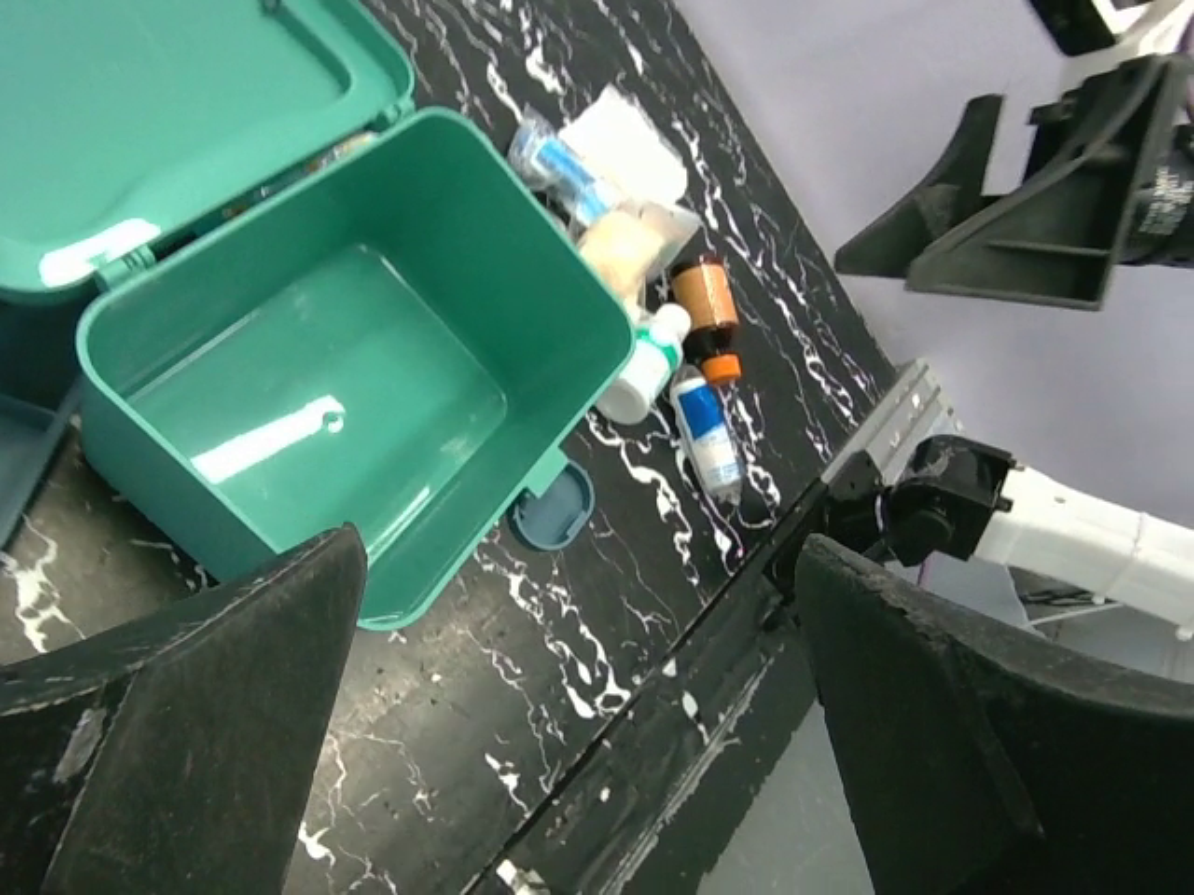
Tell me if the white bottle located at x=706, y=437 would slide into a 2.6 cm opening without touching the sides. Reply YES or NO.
NO.
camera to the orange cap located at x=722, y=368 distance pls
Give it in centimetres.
56.9
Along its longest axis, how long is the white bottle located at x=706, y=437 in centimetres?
10.9
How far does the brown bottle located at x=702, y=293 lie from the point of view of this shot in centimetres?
57.0
